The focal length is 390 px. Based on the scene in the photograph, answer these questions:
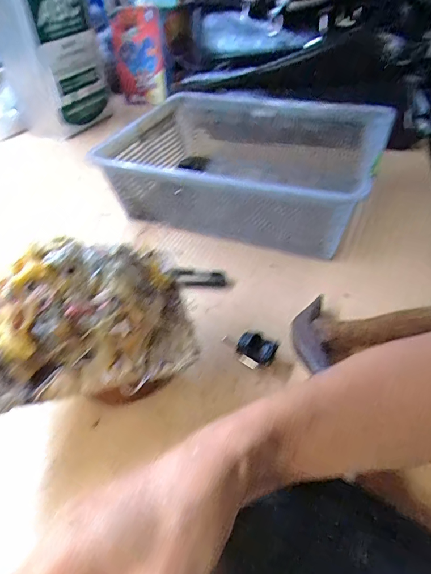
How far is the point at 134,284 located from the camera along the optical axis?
0.244 meters

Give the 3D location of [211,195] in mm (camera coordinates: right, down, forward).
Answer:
(-4, -93, 398)

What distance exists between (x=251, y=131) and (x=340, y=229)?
269mm

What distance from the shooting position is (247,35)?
2.092ft

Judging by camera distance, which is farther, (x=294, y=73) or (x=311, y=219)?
(x=294, y=73)

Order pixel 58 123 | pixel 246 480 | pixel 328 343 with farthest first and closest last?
pixel 58 123, pixel 328 343, pixel 246 480

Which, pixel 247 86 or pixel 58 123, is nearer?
pixel 247 86

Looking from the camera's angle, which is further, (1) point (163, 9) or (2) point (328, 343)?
(1) point (163, 9)

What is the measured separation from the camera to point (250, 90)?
557 millimetres

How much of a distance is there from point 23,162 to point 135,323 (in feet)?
1.727

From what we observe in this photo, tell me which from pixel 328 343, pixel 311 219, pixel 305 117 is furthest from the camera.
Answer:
pixel 305 117

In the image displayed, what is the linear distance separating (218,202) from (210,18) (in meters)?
0.453

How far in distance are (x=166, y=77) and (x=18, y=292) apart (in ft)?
2.330

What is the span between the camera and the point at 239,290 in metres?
0.385

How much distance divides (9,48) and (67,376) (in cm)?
66.1

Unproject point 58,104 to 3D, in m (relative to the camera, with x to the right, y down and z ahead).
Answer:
(-0.272, -0.317, 0.677)

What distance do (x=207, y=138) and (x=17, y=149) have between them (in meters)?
0.345

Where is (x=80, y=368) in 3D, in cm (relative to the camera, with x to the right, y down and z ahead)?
(-8.1, 4.9, 23.3)

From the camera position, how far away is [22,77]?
0.671m

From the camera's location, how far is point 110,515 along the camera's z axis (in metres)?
0.149

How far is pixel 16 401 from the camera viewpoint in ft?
0.739

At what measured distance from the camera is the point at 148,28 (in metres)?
0.731

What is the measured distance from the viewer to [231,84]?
557 mm
